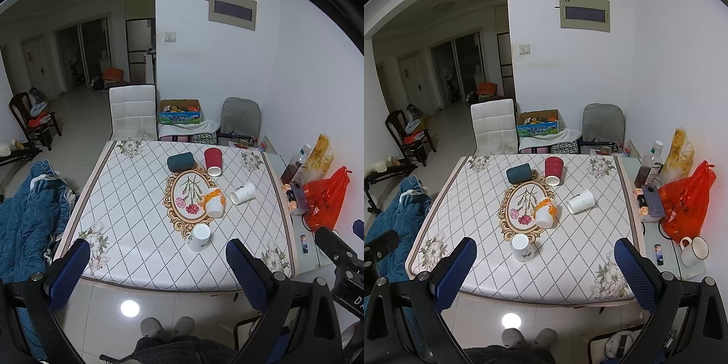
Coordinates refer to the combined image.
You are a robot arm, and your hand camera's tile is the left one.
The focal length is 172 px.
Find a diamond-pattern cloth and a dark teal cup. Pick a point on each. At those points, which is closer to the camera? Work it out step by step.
Diamond-pattern cloth: pixel (128, 213), depth ≈ 61.5 cm
Dark teal cup: pixel (180, 161), depth ≈ 70.1 cm
Compare the depths: 61.5 < 70.1
Answer: diamond-pattern cloth
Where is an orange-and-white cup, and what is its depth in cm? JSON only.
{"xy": [215, 202], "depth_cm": 55.7}
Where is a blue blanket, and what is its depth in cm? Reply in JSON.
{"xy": [21, 224], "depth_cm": 83.2}
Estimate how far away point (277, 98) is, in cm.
94.5
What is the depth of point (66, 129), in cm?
246.0
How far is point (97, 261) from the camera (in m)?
0.498
